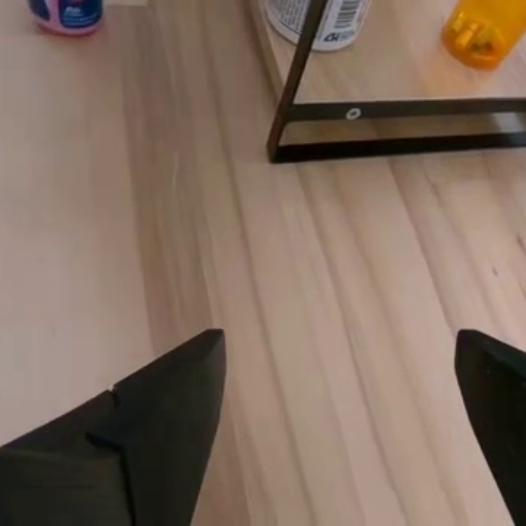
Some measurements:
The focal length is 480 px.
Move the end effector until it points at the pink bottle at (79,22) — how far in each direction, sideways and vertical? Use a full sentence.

To aim the arm at the pink bottle at (79,22), jog it 0.134 meters left and 0.091 meters up.

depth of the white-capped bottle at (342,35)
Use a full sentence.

The depth of the white-capped bottle at (342,35) is 0.236 meters.

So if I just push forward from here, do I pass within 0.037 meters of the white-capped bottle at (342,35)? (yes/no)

No.

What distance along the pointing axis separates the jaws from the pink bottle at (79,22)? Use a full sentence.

Counting only the direction the gripper points, the pink bottle at (79,22) is ahead of the jaw tips by 0.195 meters.

